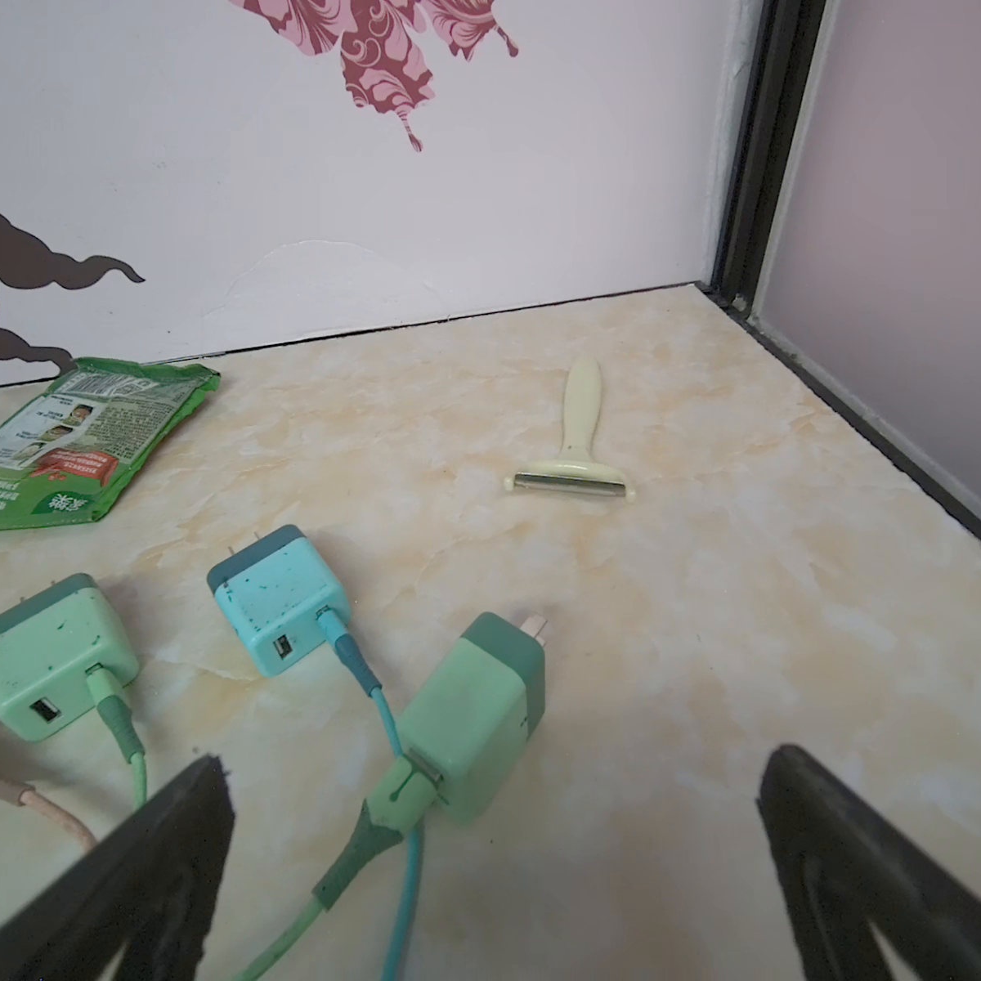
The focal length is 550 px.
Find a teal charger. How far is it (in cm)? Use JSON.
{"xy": [275, 587], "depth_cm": 21.5}
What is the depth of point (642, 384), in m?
0.35
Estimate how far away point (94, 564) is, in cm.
26.7
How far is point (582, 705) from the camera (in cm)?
20.0
